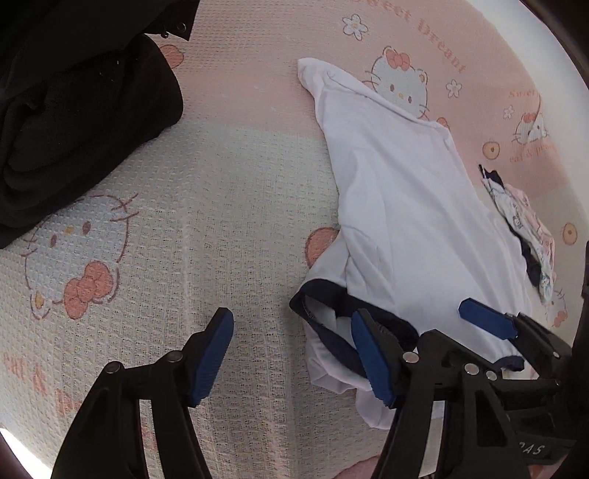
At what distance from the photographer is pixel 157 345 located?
0.113m

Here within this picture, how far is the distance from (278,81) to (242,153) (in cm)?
20.0

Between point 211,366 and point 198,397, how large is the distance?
0.018 m

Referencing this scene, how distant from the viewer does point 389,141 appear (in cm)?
27.7

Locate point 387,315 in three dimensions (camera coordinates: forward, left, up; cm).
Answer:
(12.9, -6.0, -4.2)

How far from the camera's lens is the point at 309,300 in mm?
141

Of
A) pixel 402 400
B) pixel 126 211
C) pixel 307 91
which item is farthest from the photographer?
pixel 307 91

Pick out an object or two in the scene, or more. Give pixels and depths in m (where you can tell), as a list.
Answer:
- white T-shirt [405, 203]: 0.223 m
- navy cuff [313, 293]: 0.140 m
- small printed garment [523, 221]
- cartoon-cat bedspread [221, 203]: 0.175 m

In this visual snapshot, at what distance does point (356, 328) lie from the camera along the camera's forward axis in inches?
4.12

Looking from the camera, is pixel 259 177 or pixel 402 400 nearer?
pixel 402 400

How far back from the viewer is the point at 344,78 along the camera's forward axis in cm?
30.9

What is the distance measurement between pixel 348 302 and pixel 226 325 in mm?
79

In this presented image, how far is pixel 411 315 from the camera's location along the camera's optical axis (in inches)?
6.35

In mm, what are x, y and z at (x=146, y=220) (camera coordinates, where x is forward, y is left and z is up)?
(150, 114, 22)

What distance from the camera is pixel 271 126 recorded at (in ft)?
0.786

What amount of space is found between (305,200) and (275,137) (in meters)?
0.093

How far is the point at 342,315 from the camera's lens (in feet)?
0.458

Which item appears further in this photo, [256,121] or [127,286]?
[256,121]
